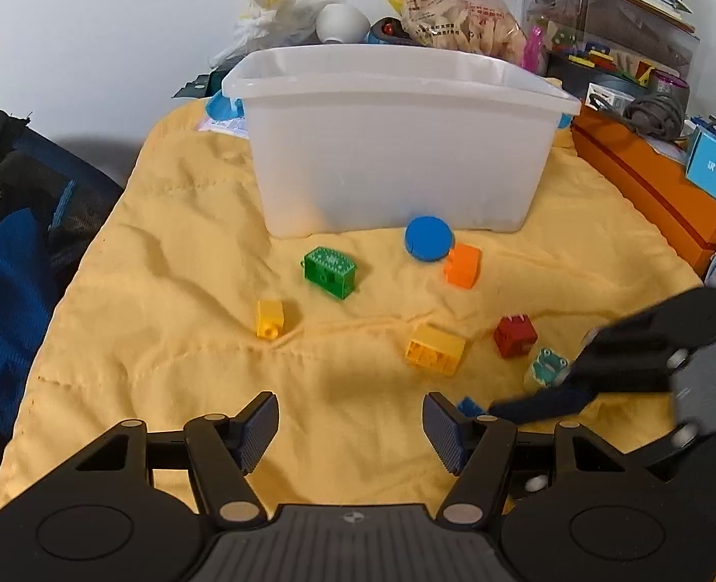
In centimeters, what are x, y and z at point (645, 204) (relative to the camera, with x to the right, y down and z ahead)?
(37.2, -11.9, 37.6)

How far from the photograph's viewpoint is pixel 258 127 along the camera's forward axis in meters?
0.242

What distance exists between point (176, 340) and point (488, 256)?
0.247m

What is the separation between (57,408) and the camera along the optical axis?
0.175 metres

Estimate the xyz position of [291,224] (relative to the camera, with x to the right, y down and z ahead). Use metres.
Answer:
(-0.054, -0.055, 0.307)

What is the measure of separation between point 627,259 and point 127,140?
38.37 inches

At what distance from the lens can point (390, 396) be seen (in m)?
0.209

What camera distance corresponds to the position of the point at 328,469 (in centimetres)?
17.5

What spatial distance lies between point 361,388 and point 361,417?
20 millimetres

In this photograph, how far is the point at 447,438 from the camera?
110 millimetres

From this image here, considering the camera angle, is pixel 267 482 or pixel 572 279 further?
pixel 572 279

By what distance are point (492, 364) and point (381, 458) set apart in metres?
0.096

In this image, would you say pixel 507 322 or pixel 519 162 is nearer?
pixel 507 322

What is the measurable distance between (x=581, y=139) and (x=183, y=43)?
77.1cm

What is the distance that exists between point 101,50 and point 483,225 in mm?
848

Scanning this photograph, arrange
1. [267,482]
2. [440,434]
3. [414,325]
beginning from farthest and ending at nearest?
[414,325] > [267,482] > [440,434]

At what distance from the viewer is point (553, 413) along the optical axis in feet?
0.529

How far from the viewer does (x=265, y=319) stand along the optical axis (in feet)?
0.745

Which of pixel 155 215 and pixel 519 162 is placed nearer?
pixel 519 162

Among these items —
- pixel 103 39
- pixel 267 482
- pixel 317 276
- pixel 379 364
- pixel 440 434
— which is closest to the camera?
pixel 440 434

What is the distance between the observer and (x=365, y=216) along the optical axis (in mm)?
309

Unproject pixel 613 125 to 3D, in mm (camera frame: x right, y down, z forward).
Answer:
(364, -243, 412)

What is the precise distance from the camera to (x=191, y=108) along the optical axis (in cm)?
46.7
